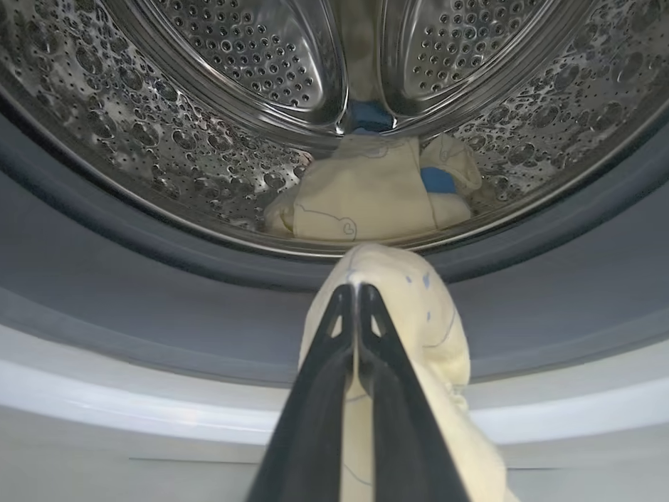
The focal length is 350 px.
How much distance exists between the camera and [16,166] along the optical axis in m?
0.145

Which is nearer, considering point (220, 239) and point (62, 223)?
point (62, 223)

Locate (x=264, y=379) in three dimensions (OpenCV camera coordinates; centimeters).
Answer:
(-3.8, 7.0, 19.3)

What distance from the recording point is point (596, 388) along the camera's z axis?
0.181 m

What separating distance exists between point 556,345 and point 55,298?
8.29 inches

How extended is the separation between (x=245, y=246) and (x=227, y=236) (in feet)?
0.042

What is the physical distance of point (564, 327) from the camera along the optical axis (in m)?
0.153

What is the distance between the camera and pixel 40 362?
19.0 cm

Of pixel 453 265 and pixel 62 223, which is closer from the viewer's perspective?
pixel 62 223

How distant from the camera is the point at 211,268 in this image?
0.204 meters

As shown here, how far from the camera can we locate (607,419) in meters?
0.194

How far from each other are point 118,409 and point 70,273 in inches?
4.79

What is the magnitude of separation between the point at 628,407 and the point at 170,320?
0.250 metres

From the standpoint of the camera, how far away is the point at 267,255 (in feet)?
0.754

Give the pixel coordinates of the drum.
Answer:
(114,131)

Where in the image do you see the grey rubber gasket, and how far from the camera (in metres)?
(43, 279), 0.138 metres

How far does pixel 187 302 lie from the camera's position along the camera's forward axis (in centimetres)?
18.3

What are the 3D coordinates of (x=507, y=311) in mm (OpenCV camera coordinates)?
(89, 31, 176)
